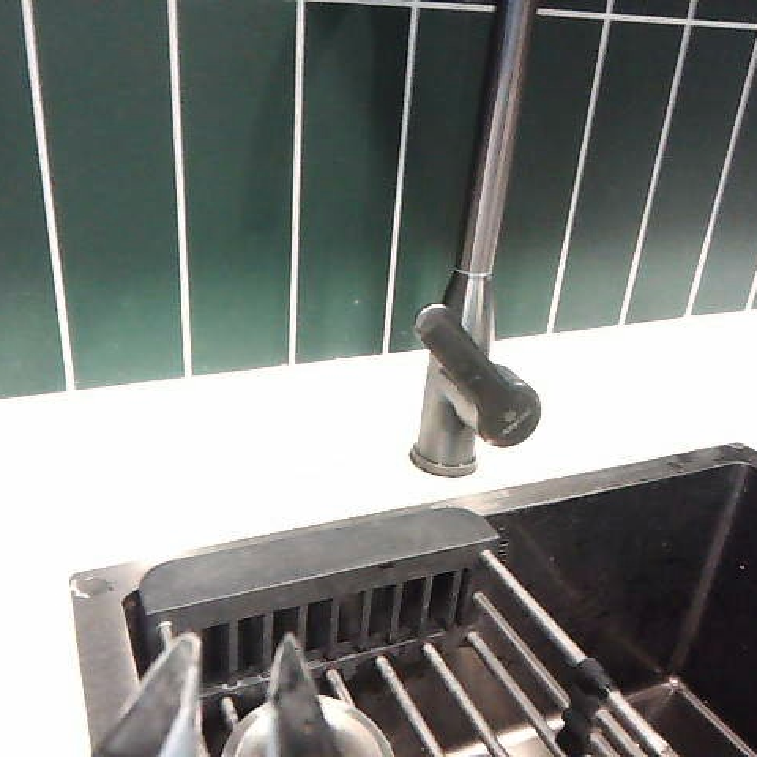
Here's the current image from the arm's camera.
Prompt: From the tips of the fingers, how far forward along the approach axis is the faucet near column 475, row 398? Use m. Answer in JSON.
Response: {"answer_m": 0.300}

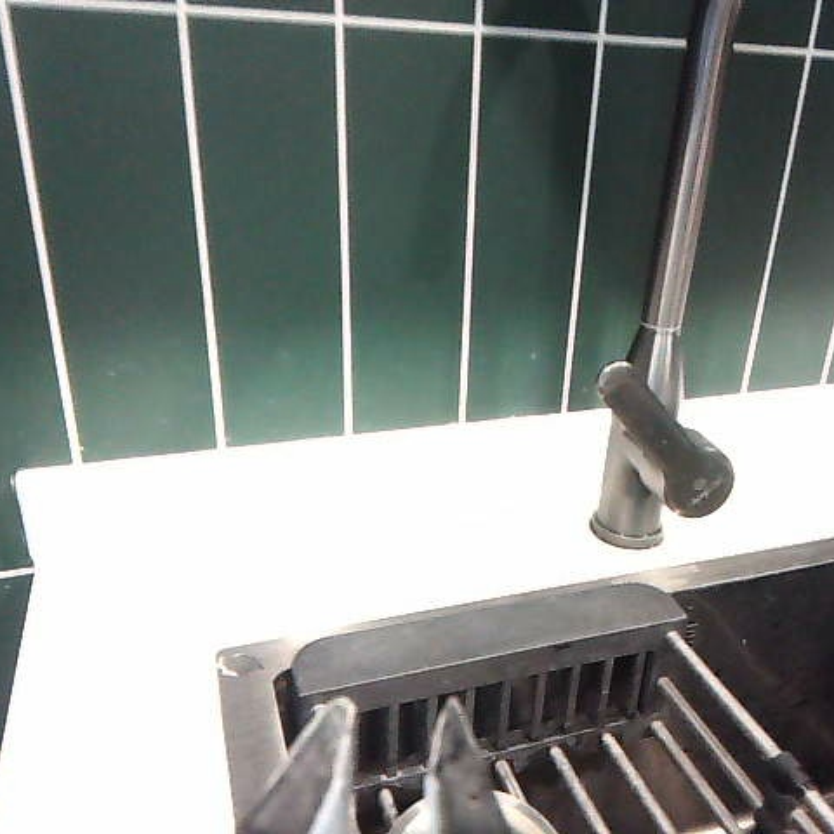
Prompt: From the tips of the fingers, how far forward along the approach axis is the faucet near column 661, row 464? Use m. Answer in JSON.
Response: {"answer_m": 0.297}

